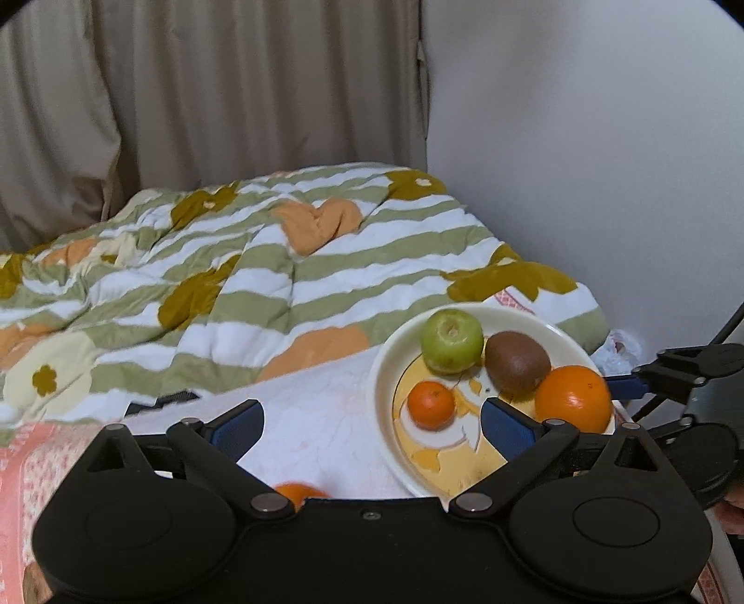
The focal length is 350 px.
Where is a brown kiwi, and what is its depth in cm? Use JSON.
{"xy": [517, 364], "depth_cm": 25.4}
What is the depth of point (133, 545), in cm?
4.0
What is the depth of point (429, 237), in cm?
76.5
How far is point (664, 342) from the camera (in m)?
0.532
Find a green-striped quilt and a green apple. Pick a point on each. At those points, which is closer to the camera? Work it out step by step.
Green-striped quilt: pixel (213, 290), depth ≈ 61.3 cm
Green apple: pixel (450, 334), depth ≈ 26.7 cm
Compare the depths: 26.7 < 61.3
Closer to the camera: green apple
